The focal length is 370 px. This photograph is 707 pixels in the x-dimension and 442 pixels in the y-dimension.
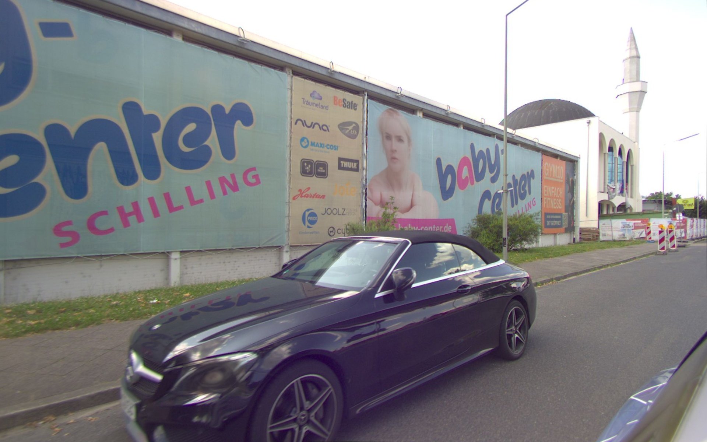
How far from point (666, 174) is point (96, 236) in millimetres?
41865

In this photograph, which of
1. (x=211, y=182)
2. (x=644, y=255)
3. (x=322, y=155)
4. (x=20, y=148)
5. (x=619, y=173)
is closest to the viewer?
(x=20, y=148)

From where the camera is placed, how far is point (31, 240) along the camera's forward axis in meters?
8.46

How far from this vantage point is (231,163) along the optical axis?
11.7m

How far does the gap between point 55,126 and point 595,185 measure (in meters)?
42.5

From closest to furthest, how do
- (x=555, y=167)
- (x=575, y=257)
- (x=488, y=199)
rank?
(x=575, y=257) < (x=488, y=199) < (x=555, y=167)

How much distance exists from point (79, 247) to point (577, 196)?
119 feet

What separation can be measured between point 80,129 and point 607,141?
46.6 m

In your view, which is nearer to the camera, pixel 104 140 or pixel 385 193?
pixel 104 140

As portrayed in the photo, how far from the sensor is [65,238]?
8913 mm

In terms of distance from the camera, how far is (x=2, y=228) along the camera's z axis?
8.13 m

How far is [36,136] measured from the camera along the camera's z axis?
851cm

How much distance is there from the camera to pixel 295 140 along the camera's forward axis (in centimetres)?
1325

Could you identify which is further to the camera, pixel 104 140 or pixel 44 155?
pixel 104 140

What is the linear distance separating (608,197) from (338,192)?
3836 centimetres

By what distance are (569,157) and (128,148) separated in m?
33.6

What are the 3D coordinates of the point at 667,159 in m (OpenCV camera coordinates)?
(28.30, -4.92, 32.51)

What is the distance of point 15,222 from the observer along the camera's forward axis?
8.29 m

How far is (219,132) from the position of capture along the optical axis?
11.4 m

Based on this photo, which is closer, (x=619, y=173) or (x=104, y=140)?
(x=104, y=140)

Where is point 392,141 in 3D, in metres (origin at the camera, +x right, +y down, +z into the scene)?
(2.00, -3.31, 16.70)

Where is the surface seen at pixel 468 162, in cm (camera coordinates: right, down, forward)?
(680, -296, 2082)

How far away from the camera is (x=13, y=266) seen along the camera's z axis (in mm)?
8540
